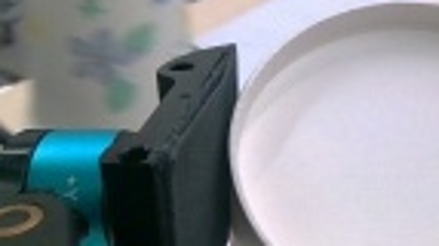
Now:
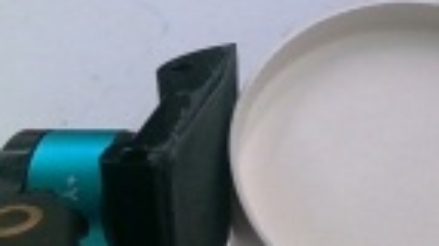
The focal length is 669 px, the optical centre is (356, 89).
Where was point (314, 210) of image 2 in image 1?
moved
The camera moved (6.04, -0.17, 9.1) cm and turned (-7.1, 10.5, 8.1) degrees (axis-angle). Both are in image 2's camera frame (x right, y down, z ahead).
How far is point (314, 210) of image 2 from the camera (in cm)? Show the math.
In image 1: it moved, so can't triangulate
Estimated depth ≈ 8.1 cm
